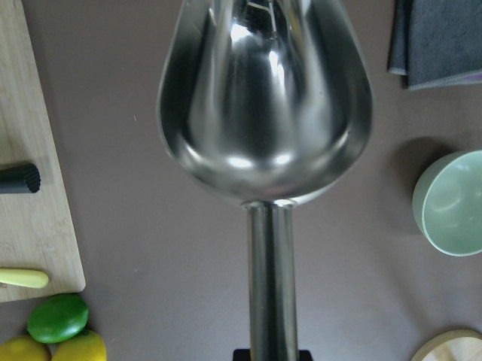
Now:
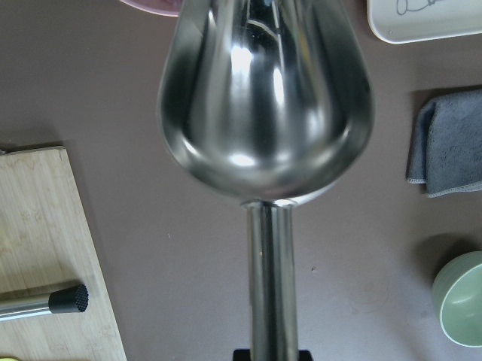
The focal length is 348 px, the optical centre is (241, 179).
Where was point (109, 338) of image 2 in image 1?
[63, 237]
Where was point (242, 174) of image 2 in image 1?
moved
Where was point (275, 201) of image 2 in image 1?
moved
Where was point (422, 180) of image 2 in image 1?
[404, 71]
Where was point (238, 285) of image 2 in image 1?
hidden
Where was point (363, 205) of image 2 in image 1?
hidden
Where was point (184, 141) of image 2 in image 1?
moved
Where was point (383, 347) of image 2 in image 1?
[363, 267]
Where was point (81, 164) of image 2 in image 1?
[39, 25]
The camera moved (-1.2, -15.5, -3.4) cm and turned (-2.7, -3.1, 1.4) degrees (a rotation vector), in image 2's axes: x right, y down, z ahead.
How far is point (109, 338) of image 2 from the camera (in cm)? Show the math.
Same point in image 1: (63, 237)
Lens distortion: small
Without the rotation = (63, 237) rotated by (2.7, 3.1, -1.4) degrees = (88, 223)
Disparity in y = 223 - 338 = -115 px
Pixels from centre = 223 - 179 = 44 px
Depth = (focal length × move down - pixels from centre × move ahead) / disparity = (348 × (-15.5) - 44 × (-3.4)) / (-115) = (-5394 - (-149.6)) / (-115) = -5244.4 / (-115) = 45.6 cm
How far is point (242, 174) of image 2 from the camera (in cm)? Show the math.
Same point in image 1: it moved, so can't triangulate
Estimated depth ≈ 10.9 cm
